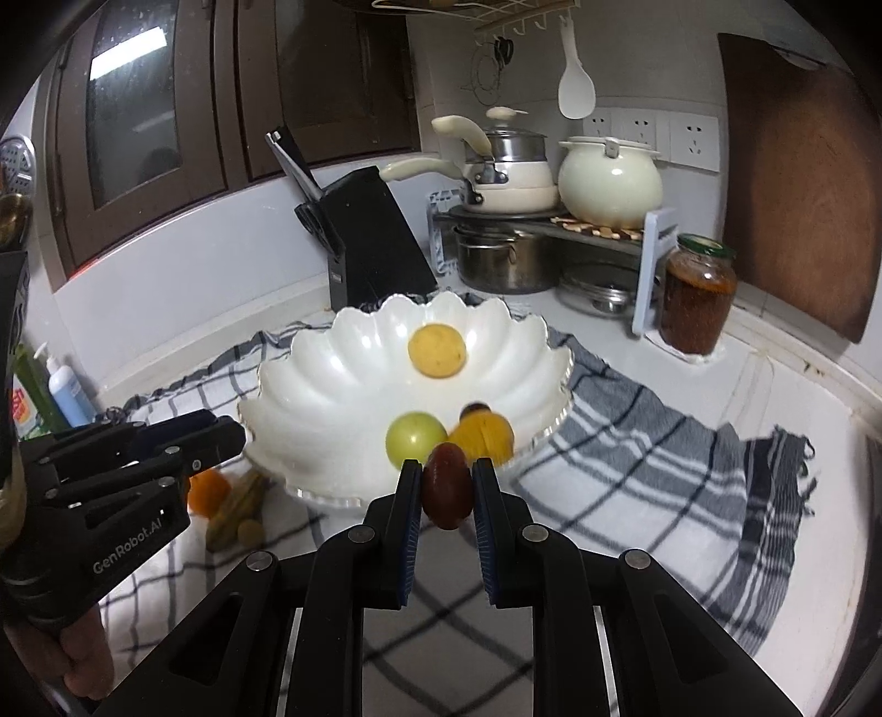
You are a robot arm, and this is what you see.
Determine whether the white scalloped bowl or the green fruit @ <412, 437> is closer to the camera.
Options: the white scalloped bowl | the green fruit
the green fruit

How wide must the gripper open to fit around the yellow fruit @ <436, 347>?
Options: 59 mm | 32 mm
59 mm

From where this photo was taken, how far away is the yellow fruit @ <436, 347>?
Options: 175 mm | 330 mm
330 mm

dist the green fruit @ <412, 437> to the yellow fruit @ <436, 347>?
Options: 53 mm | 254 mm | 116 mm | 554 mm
116 mm

